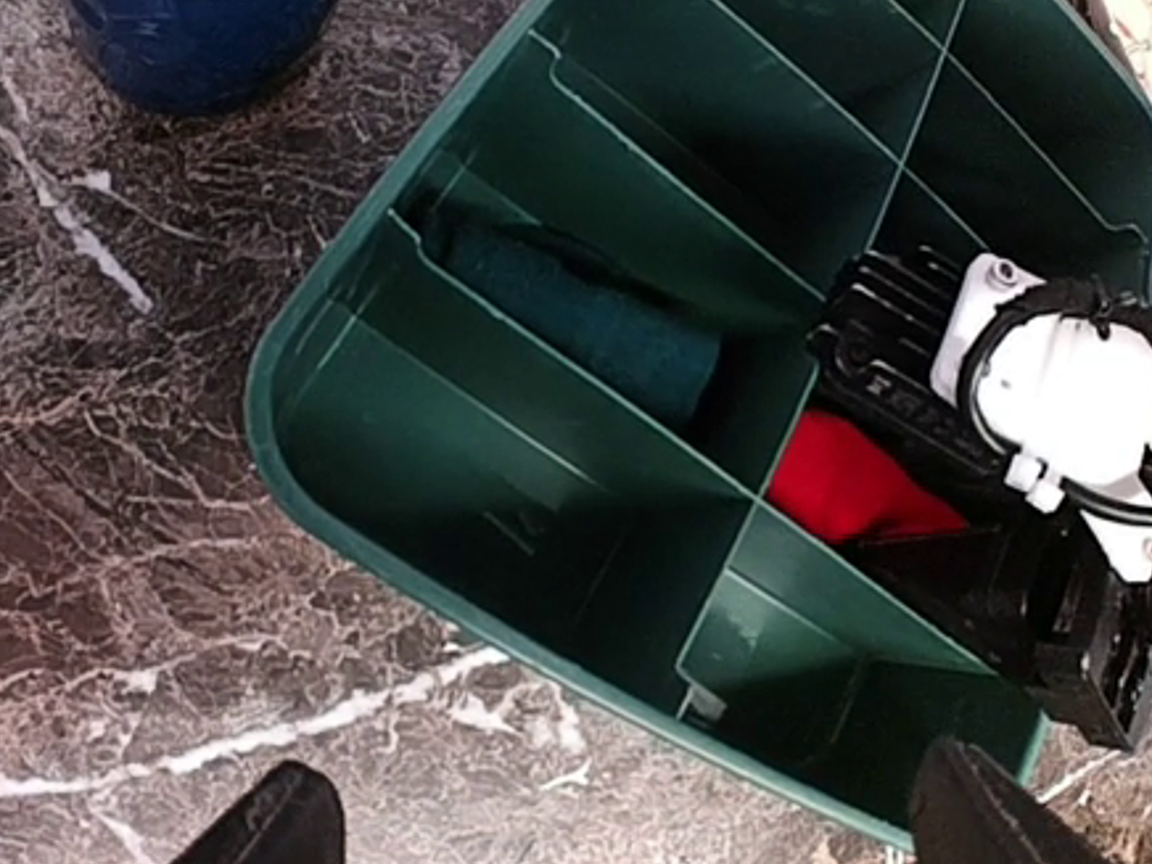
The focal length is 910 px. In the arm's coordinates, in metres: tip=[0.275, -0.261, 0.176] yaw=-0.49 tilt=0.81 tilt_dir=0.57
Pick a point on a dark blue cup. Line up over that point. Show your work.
Dark blue cup: at (196, 33)
Where the gripper would land: (351, 658)
Offset right in the image ~ -0.058 m
Offset up in the image ~ 0.146 m
Image right, in the arm's axes = (cos(yaw), sin(yaw)) = (cos(-0.49), sin(-0.49)) = (0.882, -0.471)
Image up, in the arm's axes = (-sin(yaw), cos(yaw)) = (0.471, 0.882)
Move = offset right * image right + offset up * image up = -0.058 * (0.882, -0.471) + 0.146 * (0.471, 0.882) = (0.018, 0.156) m
Goal = tip + move = (0.275, -0.261) + (0.018, 0.156) = (0.293, -0.105) m
Length of the move = sqrt(0.018**2 + 0.156**2) = 0.157 m
Lined up before moving (within 0.02 m)? 0.157 >= 0.02, so no
